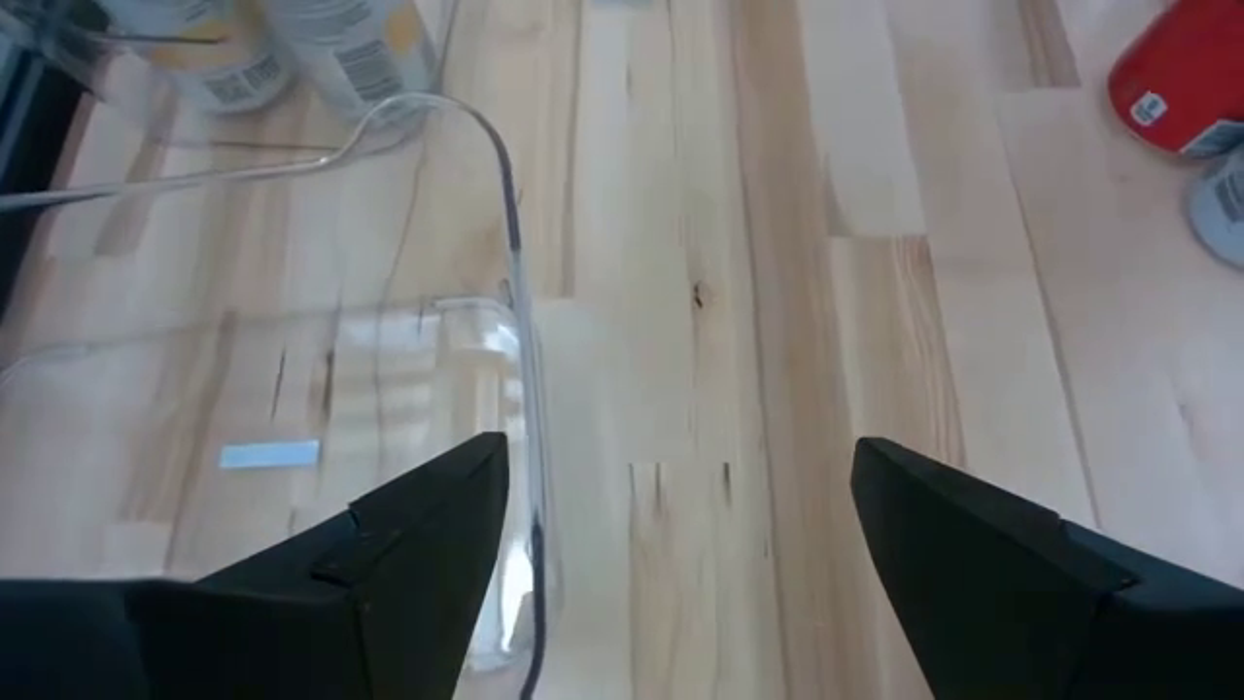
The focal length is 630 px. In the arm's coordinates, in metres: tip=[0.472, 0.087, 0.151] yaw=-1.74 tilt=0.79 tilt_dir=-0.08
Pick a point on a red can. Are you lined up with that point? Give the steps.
Red can: pixel (1176, 76)
Going straight down, the gripper lands at: (688, 564)
Offset right in the image ≈ 0.209 m
Offset up in the image ≈ 0.186 m
Image right, in the arm's axes = (cos(yaw), sin(yaw)) = (cos(-1.74), sin(-1.74)) = (-0.168, -0.986)
Image up, in the arm's axes = (-sin(yaw), cos(yaw)) = (0.986, -0.168)
Move = offset right * image right + offset up * image up = 0.209 * (-0.168, -0.986) + 0.186 * (0.986, -0.168) = (0.148, -0.237) m
Goal = tip + move = (0.472, 0.087) + (0.148, -0.237) = (0.620, -0.150) m
Distance to move = sqrt(0.148^2 + (-0.237)^2) = 0.279 m
Lined up (within 0.02 m)? 0.279 >= 0.02, so no
